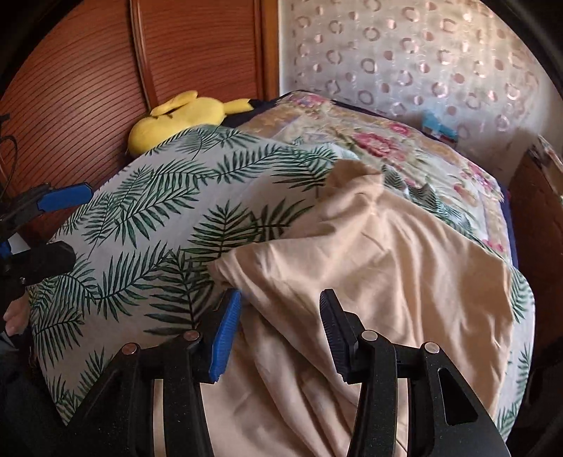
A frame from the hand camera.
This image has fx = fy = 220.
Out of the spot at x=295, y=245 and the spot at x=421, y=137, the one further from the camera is the spot at x=421, y=137.
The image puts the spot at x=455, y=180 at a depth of 27.6 in.
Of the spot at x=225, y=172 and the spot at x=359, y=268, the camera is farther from the spot at x=225, y=172.
